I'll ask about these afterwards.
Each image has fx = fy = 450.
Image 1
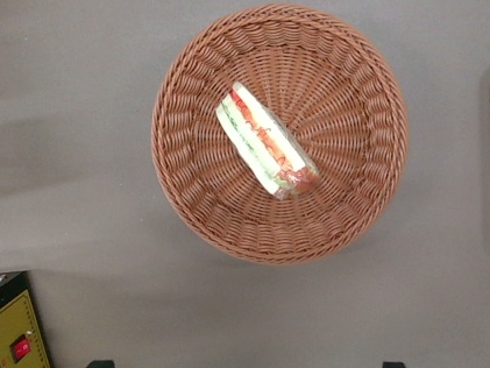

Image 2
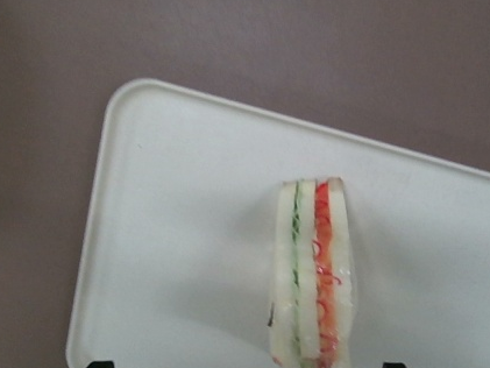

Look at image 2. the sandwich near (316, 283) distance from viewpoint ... 293 mm.
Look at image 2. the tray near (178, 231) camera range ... 366 mm.
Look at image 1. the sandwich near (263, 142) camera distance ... 477 mm.
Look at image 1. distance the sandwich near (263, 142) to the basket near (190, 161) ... 129 mm.
